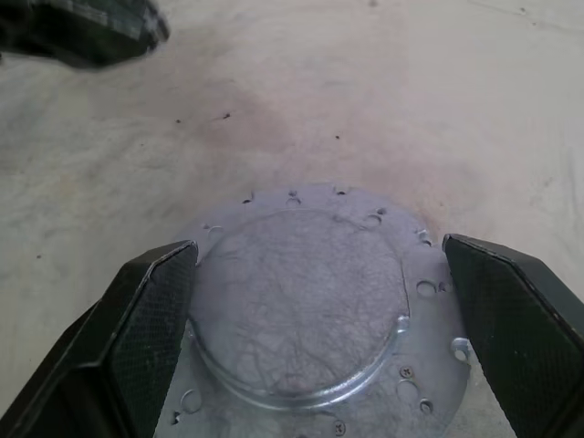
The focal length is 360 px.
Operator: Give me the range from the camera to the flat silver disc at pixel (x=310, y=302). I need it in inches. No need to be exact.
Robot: Approximately 4 inches
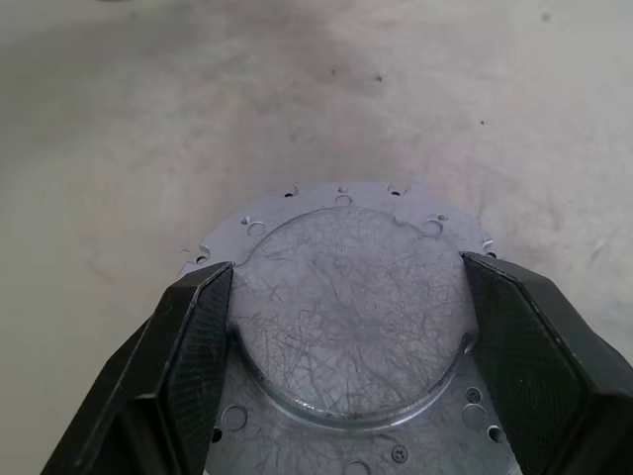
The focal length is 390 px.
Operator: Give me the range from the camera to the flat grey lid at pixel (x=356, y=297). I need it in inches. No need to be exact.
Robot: Approximately 4 inches
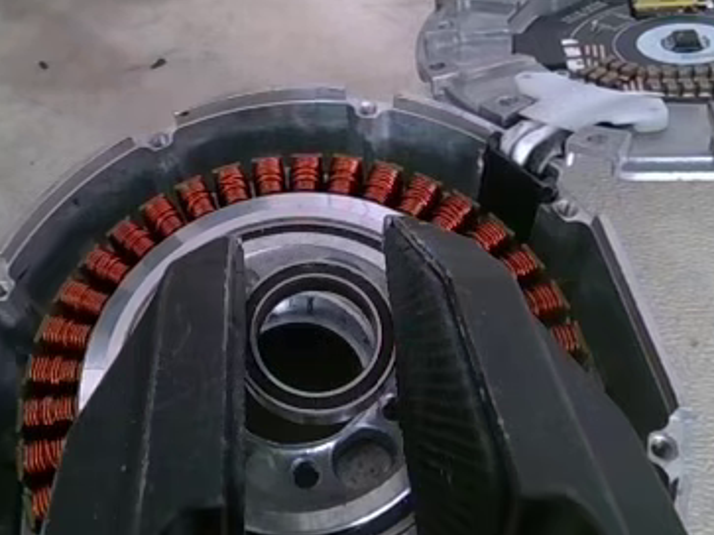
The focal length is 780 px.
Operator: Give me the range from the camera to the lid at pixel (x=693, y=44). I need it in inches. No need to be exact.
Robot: Approximately 6 inches
